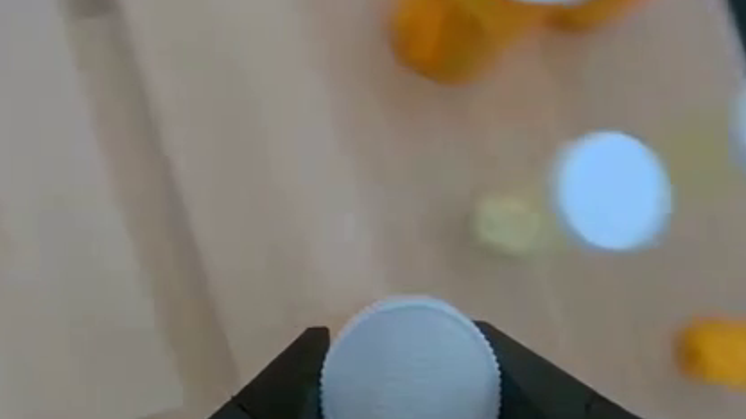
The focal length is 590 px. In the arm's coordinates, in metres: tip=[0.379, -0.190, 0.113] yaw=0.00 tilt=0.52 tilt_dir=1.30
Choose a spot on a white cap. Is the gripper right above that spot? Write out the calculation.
White cap: pixel (411, 380)
Spot straight below the gripper: (390, 351)
Gap right in the image ≈ -0.003 m
Gap up in the image ≈ -0.003 m
Image right, in the arm's axes = (cos(yaw), sin(yaw)) = (cos(0.00), sin(0.00)) = (1.000, 0.000)
Image up, in the arm's axes = (-sin(yaw), cos(yaw)) = (0.000, 1.000)
Move = gap right × image right + gap up × image up = -0.003 × (1.000, 0.000) + (-0.003) × (0.000, 1.000) = (-0.003, -0.003) m
Target = tip + move = (0.379, -0.190) + (-0.003, -0.003) = (0.376, -0.193) m
Distance to move = √((-0.003)² + (-0.003)²) = 0.004 m
Lined up (within 0.02 m)? 0.004 < 0.02, so yes
